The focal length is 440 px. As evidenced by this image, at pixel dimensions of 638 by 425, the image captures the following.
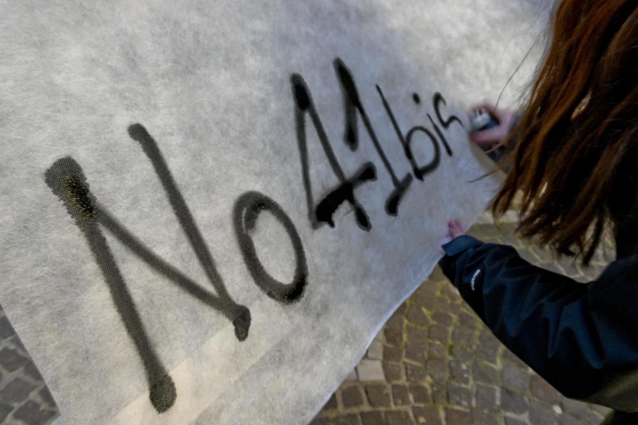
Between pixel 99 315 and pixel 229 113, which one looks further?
pixel 229 113

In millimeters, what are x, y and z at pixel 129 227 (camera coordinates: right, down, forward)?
(-316, 24, 742)

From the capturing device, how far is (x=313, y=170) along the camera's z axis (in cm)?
99

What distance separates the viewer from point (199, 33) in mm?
904

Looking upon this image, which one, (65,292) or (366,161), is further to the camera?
(366,161)

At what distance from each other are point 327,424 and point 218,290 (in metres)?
0.70

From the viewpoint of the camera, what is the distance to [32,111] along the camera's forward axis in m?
0.70

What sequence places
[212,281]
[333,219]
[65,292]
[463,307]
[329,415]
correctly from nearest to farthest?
1. [65,292]
2. [212,281]
3. [333,219]
4. [329,415]
5. [463,307]

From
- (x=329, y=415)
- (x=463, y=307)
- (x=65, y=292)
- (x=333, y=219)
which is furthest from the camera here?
(x=463, y=307)

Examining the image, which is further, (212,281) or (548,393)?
(548,393)

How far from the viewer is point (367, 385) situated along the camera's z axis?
4.53 feet

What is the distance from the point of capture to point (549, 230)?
0.79 m

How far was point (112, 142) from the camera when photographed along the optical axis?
2.48 feet

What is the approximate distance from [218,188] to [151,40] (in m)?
0.31

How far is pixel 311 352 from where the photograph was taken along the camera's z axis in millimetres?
903

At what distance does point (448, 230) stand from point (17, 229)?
0.95 m

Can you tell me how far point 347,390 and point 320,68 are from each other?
942mm

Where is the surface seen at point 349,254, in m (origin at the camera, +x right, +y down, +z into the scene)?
(0.07, 0.09, 1.00)

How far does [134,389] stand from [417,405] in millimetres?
941

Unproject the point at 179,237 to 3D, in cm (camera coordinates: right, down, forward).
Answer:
(-25, 4, 79)

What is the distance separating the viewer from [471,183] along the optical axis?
128 cm

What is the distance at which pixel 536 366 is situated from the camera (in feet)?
2.28
